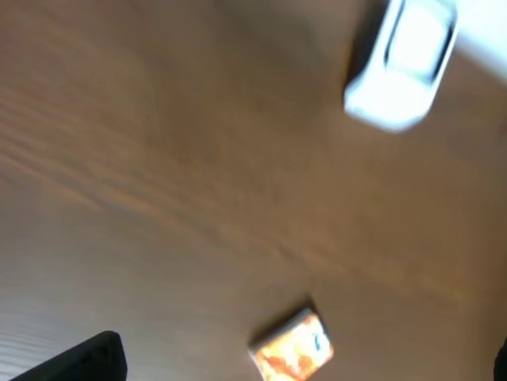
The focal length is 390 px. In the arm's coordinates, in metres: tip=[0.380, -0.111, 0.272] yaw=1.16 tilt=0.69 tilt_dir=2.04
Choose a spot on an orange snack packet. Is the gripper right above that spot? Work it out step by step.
Orange snack packet: at (293, 353)
Where the gripper would land: (157, 268)
Offset right in the image ≈ 0.125 m
Offset up in the image ≈ -0.086 m
Image right, in the arm's axes = (cos(yaw), sin(yaw)) = (cos(1.16), sin(1.16)) = (0.399, 0.917)
Image up, in the arm's axes = (-sin(yaw), cos(yaw)) = (-0.917, 0.399)
Move = offset right × image right + offset up × image up = 0.125 × (0.399, 0.917) + (-0.086) × (-0.917, 0.399) = (0.129, 0.080) m
New position = tip + move = (0.380, -0.111) + (0.129, 0.080) = (0.509, -0.031) m
Distance to move = √(0.129² + 0.080²) = 0.152 m
Lined up (within 0.02 m)? 0.152 ≥ 0.02, so no
